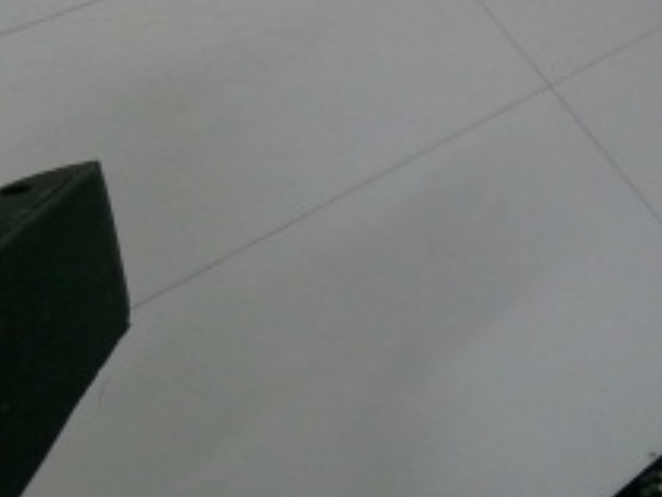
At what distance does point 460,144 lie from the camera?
20.7 centimetres

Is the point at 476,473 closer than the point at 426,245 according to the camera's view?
Yes

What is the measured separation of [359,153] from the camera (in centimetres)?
20.3

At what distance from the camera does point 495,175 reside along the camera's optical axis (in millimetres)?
204

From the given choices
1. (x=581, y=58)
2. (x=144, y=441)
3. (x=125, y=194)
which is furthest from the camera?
(x=581, y=58)

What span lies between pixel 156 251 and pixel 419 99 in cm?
9.0

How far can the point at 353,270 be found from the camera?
189mm

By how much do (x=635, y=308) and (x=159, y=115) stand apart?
0.147 m

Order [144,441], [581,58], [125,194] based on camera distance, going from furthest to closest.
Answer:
1. [581,58]
2. [125,194]
3. [144,441]

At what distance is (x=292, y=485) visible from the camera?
0.545 feet

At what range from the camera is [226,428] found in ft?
0.559

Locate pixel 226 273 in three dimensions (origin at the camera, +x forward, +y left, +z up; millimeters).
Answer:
(186, 27, -7)

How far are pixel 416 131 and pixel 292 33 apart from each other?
0.166 ft

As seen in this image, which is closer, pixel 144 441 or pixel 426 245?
pixel 144 441

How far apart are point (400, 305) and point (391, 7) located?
103 mm

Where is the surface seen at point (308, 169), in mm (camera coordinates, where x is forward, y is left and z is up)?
(200, 6, 23)

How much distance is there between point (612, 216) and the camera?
0.201m

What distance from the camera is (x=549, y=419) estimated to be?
176 mm

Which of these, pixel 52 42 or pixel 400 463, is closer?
pixel 400 463

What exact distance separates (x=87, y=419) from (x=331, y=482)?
0.195ft

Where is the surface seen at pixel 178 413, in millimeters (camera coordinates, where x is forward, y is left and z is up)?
(171, 36, -40)

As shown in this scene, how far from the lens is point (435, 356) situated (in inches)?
7.11

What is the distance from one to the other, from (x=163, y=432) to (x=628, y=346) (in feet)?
0.411
